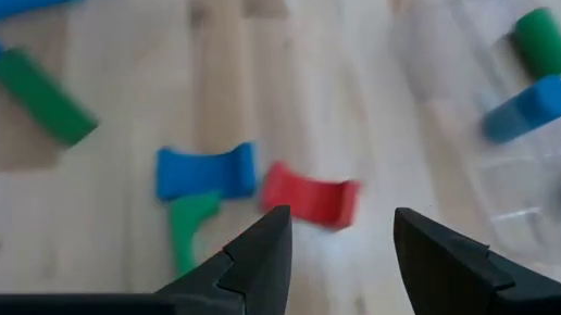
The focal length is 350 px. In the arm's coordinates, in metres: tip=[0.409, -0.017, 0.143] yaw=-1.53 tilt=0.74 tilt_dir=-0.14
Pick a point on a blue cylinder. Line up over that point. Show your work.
Blue cylinder: pixel (543, 103)
Where the gripper would land: (298, 260)
Offset right in the image ≈ 0.157 m
Offset up in the image ≈ 0.100 m
Image right, in the arm's axes = (cos(yaw), sin(yaw)) = (cos(-1.53), sin(-1.53)) = (0.041, -0.999)
Image up, in the arm's axes = (-sin(yaw), cos(yaw)) = (0.999, 0.041)
Move = offset right × image right + offset up × image up = 0.157 × (0.041, -0.999) + 0.100 × (0.999, 0.041) = (0.106, -0.153) m
Goal = tip + move = (0.409, -0.017) + (0.106, -0.153) = (0.515, -0.170) m
Length of the move = √(0.106² + (-0.153)²) = 0.186 m
Already lined up (within 0.02 m)? 0.186 ≥ 0.02, so no
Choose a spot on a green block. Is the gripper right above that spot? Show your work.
Green block: pixel (38, 91)
Where the gripper would land: (298, 260)
Offset right in the image ≈ -0.179 m
Offset up in the image ≈ 0.102 m
Image right, in the arm's axes = (cos(yaw), sin(yaw)) = (cos(-1.53), sin(-1.53)) = (0.041, -0.999)
Image up, in the arm's axes = (-sin(yaw), cos(yaw)) = (0.999, 0.041)
Move = offset right × image right + offset up × image up = -0.179 × (0.041, -0.999) + 0.102 × (0.999, 0.041) = (0.095, 0.183) m
Goal = tip + move = (0.409, -0.017) + (0.095, 0.183) = (0.504, 0.166) m
Length of the move = √(0.095² + 0.183²) = 0.206 m
Lined up (within 0.02 m)? 0.206 ≥ 0.02, so no
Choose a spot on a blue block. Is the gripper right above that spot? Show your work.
Blue block: pixel (190, 174)
Where the gripper would land: (298, 260)
Offset right in the image ≈ -0.075 m
Offset up in the image ≈ 0.052 m
Image right, in the arm's axes = (cos(yaw), sin(yaw)) = (cos(-1.53), sin(-1.53)) = (0.041, -0.999)
Image up, in the arm's axes = (-sin(yaw), cos(yaw)) = (0.999, 0.041)
Move = offset right × image right + offset up × image up = -0.075 × (0.041, -0.999) + 0.052 × (0.999, 0.041) = (0.049, 0.077) m
Goal = tip + move = (0.409, -0.017) + (0.049, 0.077) = (0.458, 0.060) m
Length of the move = √(0.049² + 0.077²) = 0.091 m
Lined up (within 0.02 m)? 0.091 ≥ 0.02, so no
